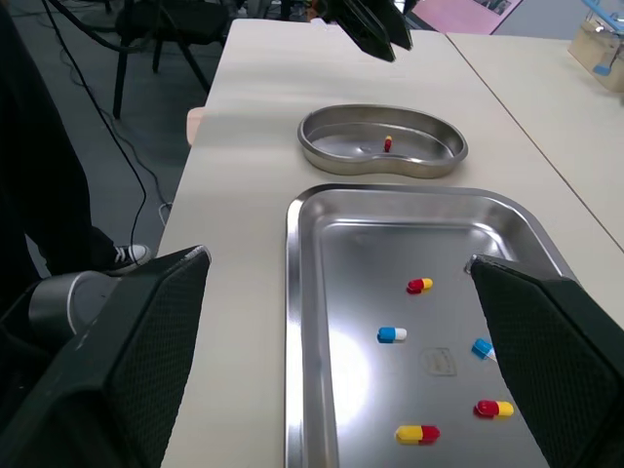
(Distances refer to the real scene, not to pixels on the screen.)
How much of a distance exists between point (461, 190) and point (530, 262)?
8.1cm

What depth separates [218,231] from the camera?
309mm

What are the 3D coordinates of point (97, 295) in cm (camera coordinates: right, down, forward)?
(-21.7, 5.9, 38.5)

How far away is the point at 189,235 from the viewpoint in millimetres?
305

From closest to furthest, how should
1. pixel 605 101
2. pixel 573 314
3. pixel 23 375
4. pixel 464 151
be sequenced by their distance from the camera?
pixel 573 314 → pixel 23 375 → pixel 464 151 → pixel 605 101

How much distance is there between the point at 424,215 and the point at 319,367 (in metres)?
0.17

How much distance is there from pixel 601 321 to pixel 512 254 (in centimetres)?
26.8

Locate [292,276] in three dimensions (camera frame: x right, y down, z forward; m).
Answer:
(-0.012, 0.025, 0.251)

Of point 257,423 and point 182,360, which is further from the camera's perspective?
point 257,423

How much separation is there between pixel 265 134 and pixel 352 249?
0.612ft

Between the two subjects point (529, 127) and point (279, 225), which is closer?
point (279, 225)

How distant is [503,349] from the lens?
85 mm

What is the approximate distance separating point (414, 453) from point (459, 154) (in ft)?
0.90

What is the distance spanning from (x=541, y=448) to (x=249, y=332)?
19.5 cm

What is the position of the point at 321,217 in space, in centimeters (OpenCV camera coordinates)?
(0.9, -1.7, 31.9)

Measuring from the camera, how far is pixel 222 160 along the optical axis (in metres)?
0.38

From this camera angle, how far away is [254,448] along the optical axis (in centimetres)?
20.0

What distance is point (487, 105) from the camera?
49.6cm

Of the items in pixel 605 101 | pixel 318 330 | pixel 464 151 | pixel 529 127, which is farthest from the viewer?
pixel 605 101

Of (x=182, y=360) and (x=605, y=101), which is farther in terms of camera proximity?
(x=605, y=101)

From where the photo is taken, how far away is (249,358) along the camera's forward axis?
235 mm

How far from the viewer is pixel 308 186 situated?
35.7cm

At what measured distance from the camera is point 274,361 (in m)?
0.23
